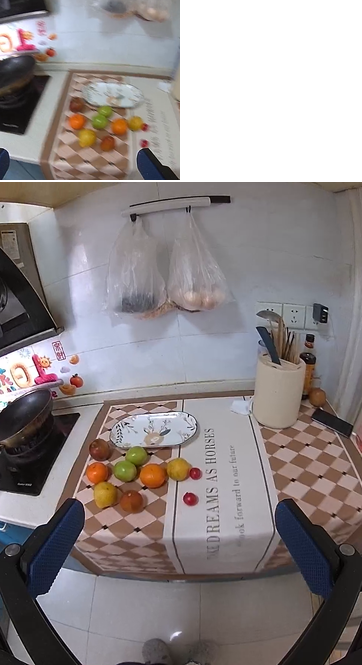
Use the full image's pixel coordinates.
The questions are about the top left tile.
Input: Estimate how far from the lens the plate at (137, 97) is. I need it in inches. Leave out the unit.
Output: 27.6
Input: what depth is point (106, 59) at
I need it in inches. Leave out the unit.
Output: 34.2
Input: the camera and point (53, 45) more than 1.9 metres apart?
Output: no
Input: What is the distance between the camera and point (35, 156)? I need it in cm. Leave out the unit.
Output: 50.1
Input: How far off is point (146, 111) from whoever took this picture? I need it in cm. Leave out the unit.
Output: 65.3
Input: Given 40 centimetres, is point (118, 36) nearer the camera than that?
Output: no
